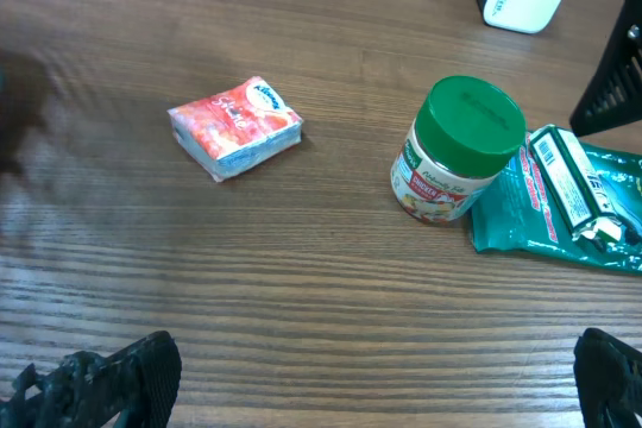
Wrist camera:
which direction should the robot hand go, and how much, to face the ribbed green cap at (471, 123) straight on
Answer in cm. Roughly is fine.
right 6 cm, up 2 cm

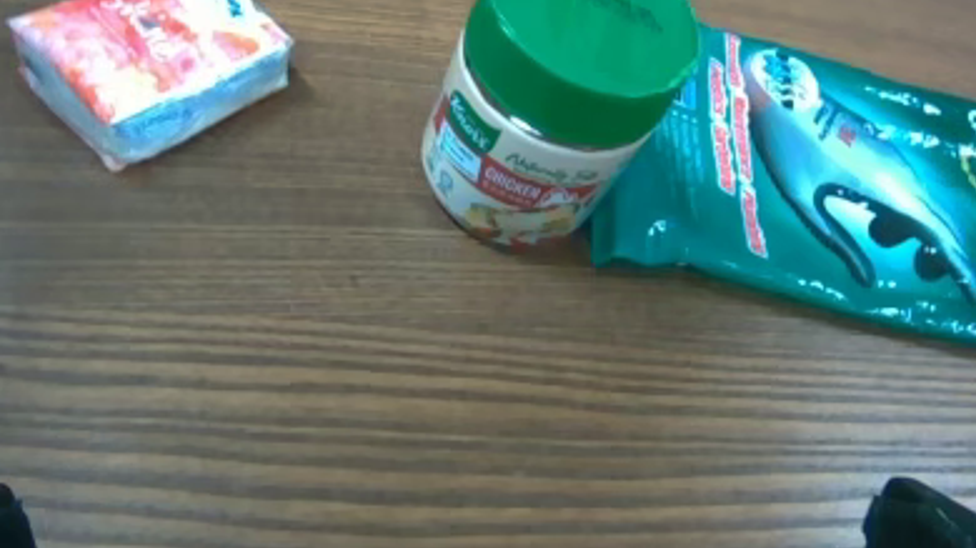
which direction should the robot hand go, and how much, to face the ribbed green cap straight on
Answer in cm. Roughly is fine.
right 4 cm, up 3 cm

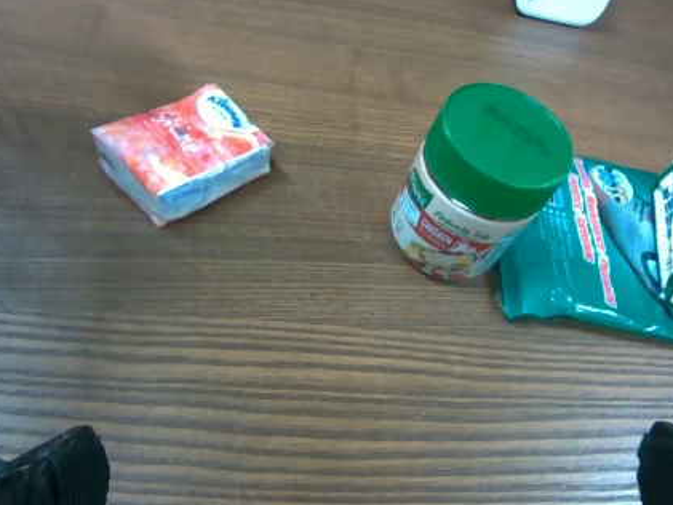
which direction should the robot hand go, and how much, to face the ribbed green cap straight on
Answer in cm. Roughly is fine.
right 6 cm, up 2 cm

